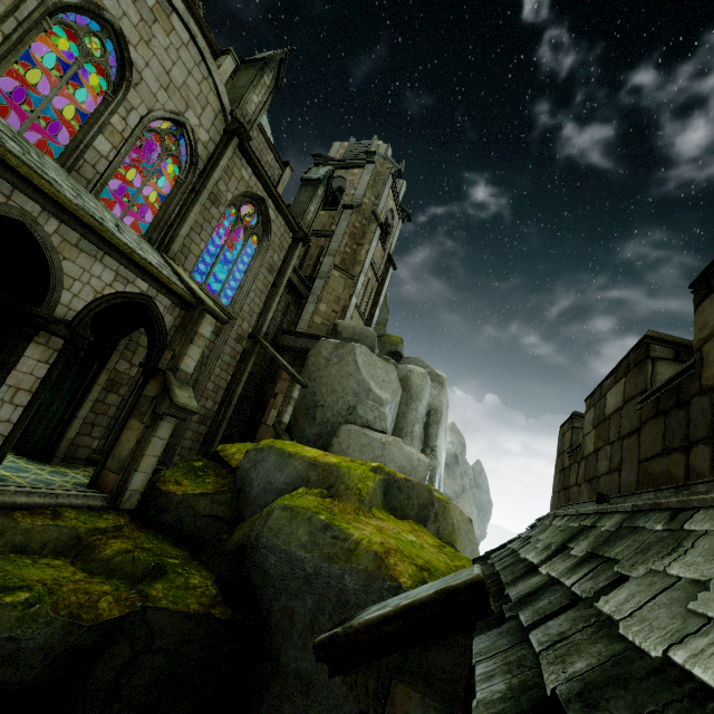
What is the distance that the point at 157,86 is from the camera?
11.3 m

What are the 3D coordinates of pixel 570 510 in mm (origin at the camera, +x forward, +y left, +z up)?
(5145, -3079, -2211)

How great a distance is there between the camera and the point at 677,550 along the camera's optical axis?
1894 mm

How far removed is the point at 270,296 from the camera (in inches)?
703

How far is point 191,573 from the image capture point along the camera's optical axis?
7145 mm

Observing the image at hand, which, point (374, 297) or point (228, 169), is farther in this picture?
point (374, 297)

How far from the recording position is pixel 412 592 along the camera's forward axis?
330 cm

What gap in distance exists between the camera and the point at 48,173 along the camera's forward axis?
7.44 m

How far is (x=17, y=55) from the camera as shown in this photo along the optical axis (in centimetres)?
834

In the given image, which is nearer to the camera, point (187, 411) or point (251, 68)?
point (187, 411)

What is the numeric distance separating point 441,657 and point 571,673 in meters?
1.58

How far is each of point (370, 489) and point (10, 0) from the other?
13.3m

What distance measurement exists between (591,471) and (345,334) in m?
15.2

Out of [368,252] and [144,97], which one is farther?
[368,252]

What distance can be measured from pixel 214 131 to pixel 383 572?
15436mm

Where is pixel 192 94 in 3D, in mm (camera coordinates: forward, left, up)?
(12414, 5722, 9136)

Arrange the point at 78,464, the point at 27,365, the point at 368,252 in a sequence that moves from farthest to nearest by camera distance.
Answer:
the point at 368,252 → the point at 78,464 → the point at 27,365

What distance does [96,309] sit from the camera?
8.06 meters

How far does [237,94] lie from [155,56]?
12.3 ft

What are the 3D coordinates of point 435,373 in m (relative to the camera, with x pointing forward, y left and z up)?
(26.05, -5.74, -1.18)

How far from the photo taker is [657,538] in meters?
2.21

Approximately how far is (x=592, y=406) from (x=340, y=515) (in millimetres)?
5064

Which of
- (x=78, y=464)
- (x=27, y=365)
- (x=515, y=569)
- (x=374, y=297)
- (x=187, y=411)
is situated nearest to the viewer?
(x=515, y=569)
